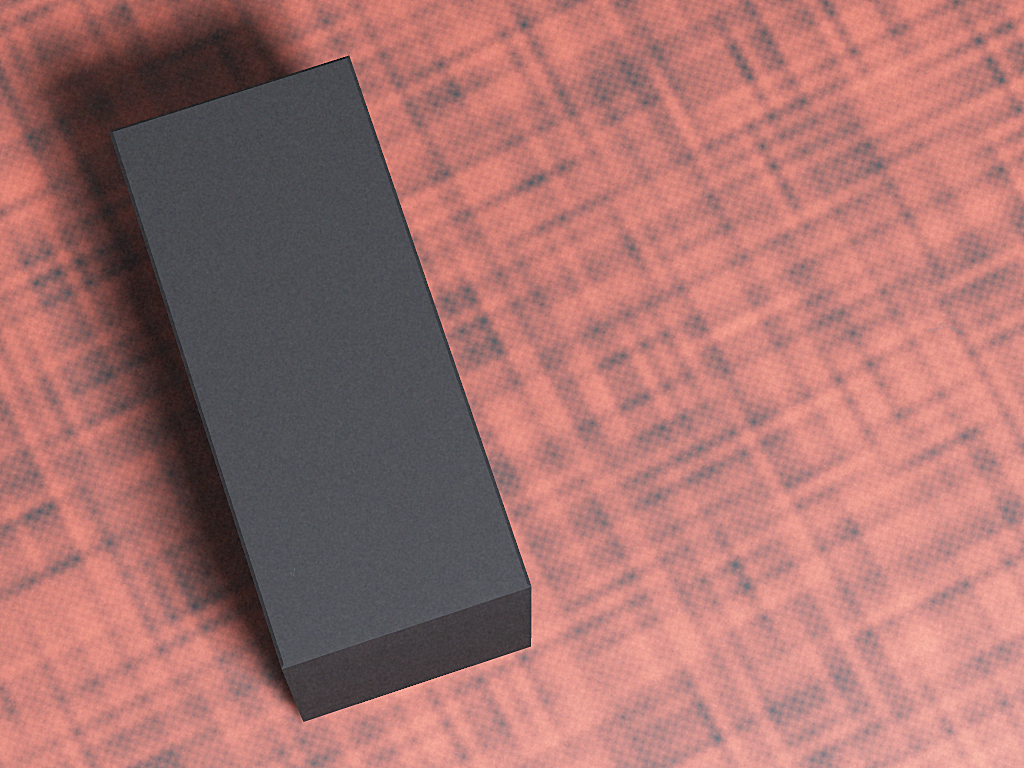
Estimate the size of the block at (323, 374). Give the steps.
True span ≈ 10.6 cm
Endpoints: (231, 92), (424, 681)
Span in pixels = √((424 - 231)² + (681 - 92)²) = 620 px
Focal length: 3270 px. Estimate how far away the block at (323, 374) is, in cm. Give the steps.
Distance = focal length × true span / span in pixels = 3270 × 10.6 / 620 = 55.9 cm
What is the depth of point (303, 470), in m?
0.52
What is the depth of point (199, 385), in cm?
52.5
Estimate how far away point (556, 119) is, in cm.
59.3
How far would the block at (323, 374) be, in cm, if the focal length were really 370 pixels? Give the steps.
Distance = focal length × true span / span in pixels = 370 × 10.6 / 620 = 6.3 cm
